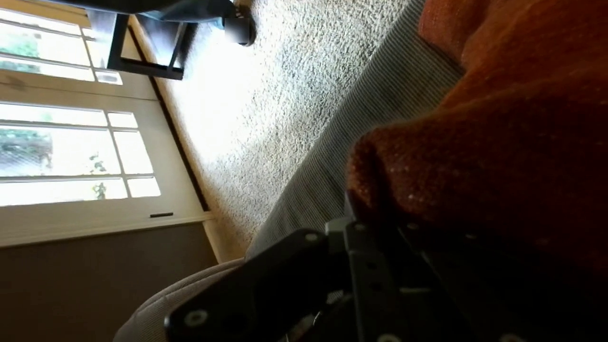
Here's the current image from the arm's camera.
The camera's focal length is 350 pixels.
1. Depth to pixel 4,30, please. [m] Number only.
2.43
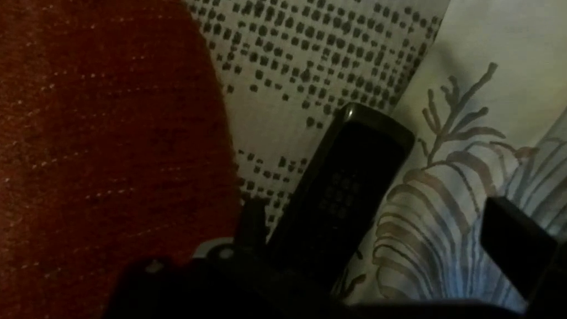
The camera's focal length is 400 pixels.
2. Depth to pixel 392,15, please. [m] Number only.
0.25
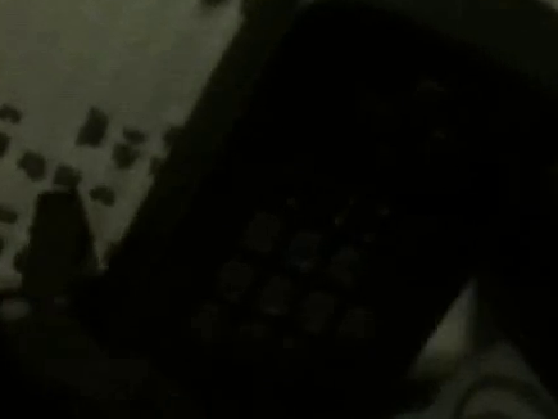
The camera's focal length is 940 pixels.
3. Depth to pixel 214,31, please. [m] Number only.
0.15
